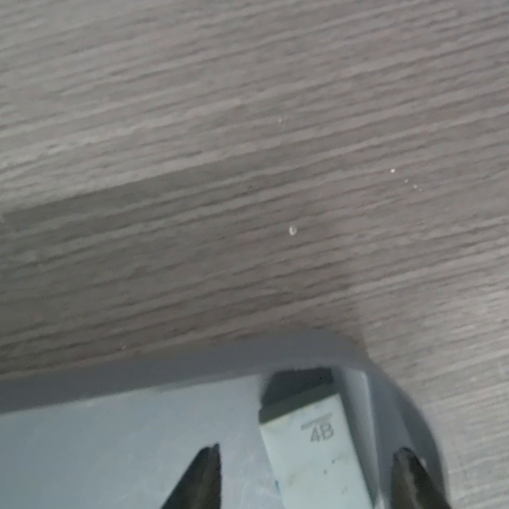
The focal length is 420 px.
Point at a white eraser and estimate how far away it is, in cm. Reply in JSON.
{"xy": [307, 437], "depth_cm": 11.5}
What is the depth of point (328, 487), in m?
0.12
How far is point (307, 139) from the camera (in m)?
0.12
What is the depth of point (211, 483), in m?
0.09
